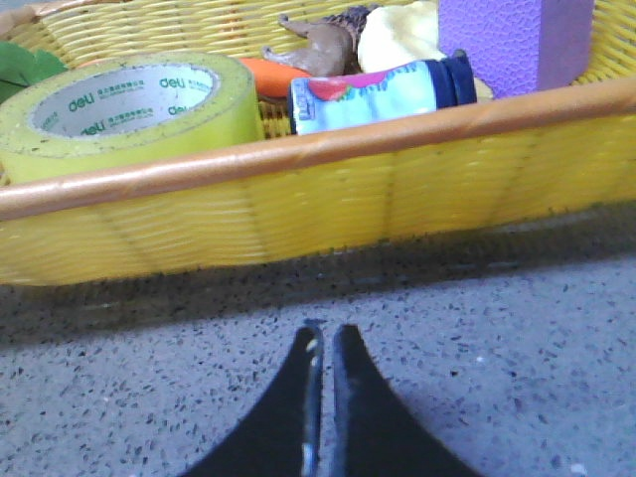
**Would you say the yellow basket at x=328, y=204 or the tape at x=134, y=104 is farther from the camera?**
The tape.

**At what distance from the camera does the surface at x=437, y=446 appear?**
2.7in.

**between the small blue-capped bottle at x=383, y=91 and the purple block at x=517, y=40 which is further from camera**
The purple block.

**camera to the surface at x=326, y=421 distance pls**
3.7in.

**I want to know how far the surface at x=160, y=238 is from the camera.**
6.1in.

